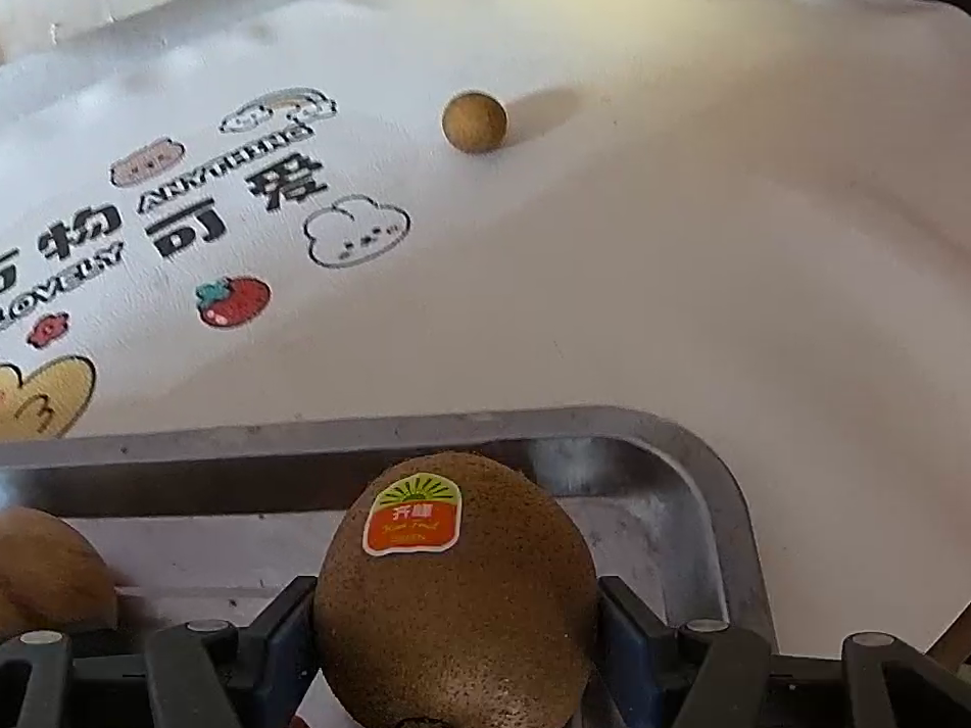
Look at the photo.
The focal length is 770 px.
Operator: If I tell a helper to swap the orange sticker at column 411, row 515 with the small brown fruit at column 15, row 570, in which direction would they carry the orange sticker at column 411, row 515 across the image, left or right?
Robot: left
Operator: Scanning the image from left to right, is the orange sticker at column 411, row 515 passed before the small brown fruit at column 15, row 570?
Robot: no
